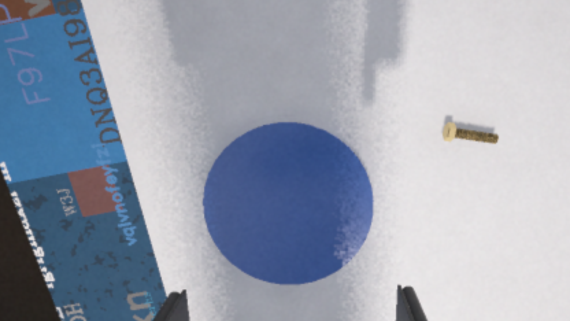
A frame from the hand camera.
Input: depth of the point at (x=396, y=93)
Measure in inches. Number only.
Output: 8.4
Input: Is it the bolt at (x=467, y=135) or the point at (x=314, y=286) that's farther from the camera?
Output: point at (x=314, y=286)
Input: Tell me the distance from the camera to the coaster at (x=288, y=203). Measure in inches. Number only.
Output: 9.0
